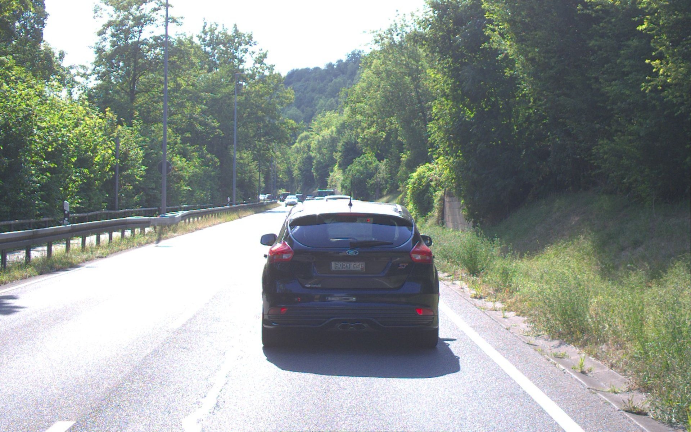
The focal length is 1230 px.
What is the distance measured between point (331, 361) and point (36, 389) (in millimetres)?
2790

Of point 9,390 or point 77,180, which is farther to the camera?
point 77,180

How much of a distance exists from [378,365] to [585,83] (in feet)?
48.2

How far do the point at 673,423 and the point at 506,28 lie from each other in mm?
25342

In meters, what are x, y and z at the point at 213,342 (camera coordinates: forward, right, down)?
(12.73, -1.34, 1.35)

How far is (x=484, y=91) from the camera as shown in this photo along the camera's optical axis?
108 ft

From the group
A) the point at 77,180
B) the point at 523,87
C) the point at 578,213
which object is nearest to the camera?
the point at 578,213

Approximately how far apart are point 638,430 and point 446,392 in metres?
2.00

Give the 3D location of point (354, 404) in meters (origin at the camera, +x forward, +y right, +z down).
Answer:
(9.08, 0.08, 1.41)

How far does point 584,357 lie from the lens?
11853mm

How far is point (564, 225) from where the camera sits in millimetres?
27491

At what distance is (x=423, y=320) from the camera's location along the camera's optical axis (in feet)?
37.8

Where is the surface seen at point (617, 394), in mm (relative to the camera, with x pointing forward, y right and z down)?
(9777, 2175, 1443)

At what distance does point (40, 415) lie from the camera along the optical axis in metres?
8.51

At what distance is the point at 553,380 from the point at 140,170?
48.8 meters

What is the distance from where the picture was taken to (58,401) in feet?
30.2

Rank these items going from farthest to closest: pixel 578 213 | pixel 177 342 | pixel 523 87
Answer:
pixel 523 87, pixel 578 213, pixel 177 342

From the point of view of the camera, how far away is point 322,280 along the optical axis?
1158 centimetres

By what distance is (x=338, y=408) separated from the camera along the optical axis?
8.80 metres

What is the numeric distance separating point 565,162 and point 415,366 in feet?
70.1

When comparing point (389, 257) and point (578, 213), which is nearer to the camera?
point (389, 257)

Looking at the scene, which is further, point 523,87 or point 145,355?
point 523,87

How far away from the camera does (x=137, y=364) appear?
11.1 metres
